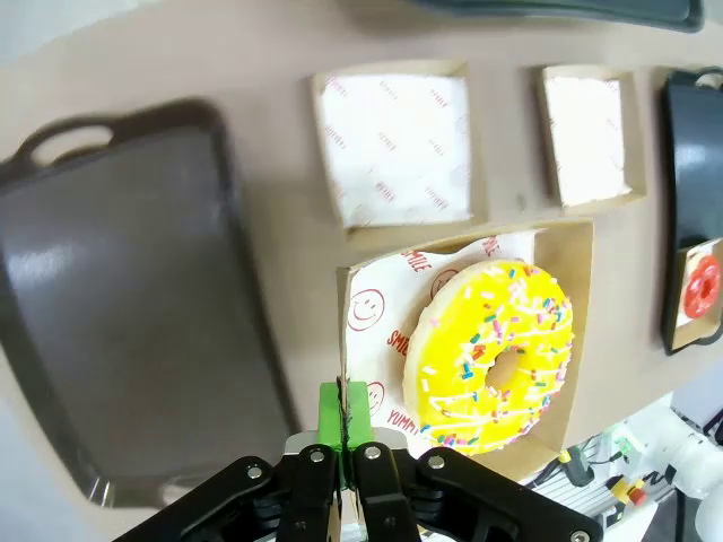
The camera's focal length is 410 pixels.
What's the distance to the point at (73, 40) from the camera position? 25.3cm.
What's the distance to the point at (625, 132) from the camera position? 37.2cm.
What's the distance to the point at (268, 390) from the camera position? 37.1cm.
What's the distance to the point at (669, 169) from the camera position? 39.1cm.
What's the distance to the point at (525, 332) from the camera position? 16.8cm.
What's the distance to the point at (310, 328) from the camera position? 36.5cm.
